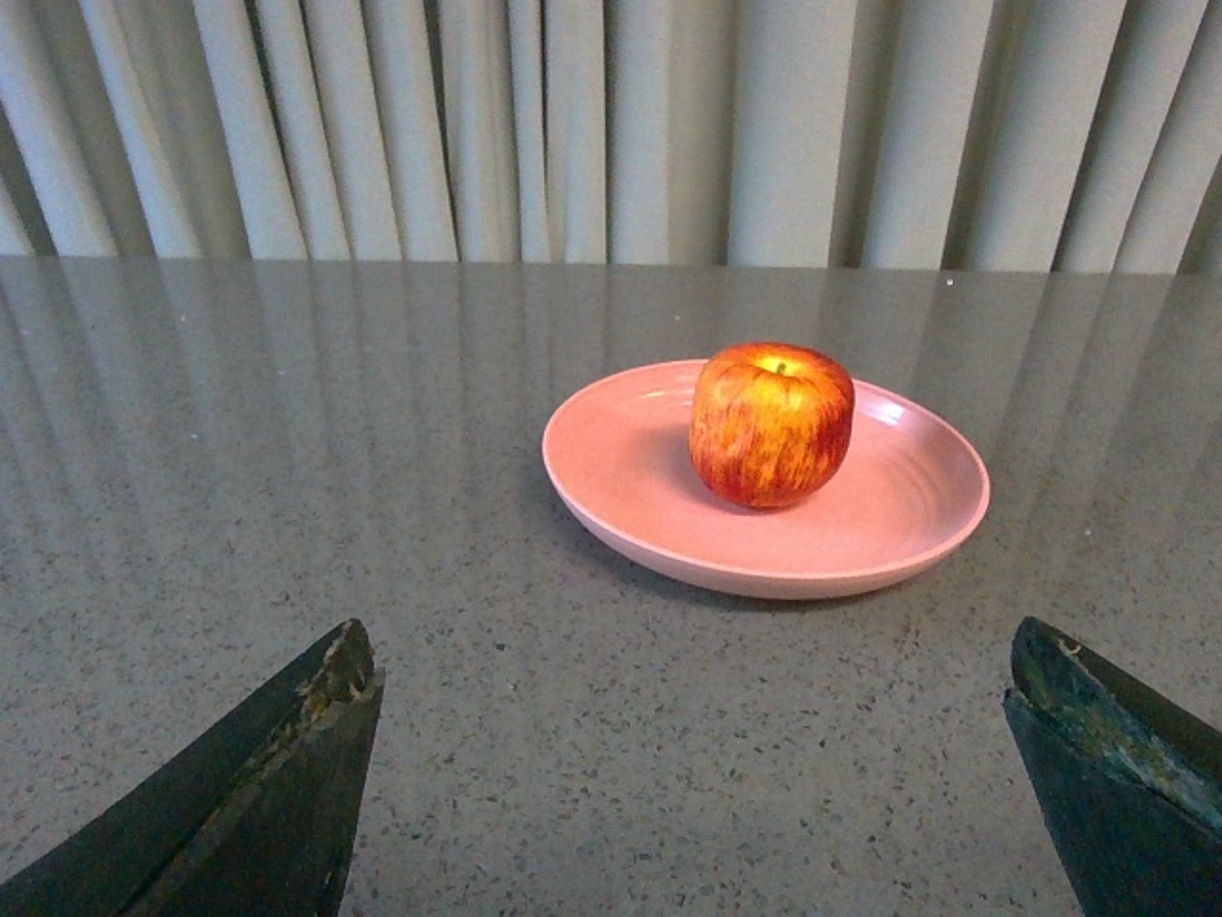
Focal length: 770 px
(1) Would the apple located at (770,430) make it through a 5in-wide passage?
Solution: Yes
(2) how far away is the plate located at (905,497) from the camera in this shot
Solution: 34.2cm
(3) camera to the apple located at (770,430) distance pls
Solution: 29.9cm
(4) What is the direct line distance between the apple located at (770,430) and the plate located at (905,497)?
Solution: 8.7cm
